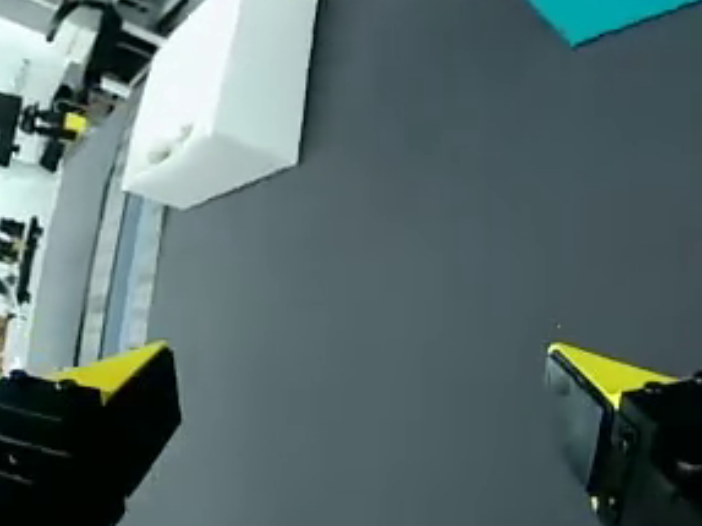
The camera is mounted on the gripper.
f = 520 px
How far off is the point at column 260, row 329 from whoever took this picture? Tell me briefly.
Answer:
The point at column 260, row 329 lies at roughly 69.9 cm from the camera.
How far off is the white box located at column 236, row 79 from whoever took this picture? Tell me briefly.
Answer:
The white box located at column 236, row 79 lies at roughly 63.9 cm from the camera.
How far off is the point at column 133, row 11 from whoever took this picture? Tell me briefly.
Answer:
The point at column 133, row 11 lies at roughly 390.9 cm from the camera.
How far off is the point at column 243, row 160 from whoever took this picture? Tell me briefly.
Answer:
The point at column 243, row 160 lies at roughly 69.7 cm from the camera.
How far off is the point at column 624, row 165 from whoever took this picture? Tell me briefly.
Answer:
The point at column 624, row 165 lies at roughly 36.2 cm from the camera.
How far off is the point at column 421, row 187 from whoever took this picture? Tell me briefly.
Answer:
The point at column 421, row 187 lies at roughly 52.6 cm from the camera.
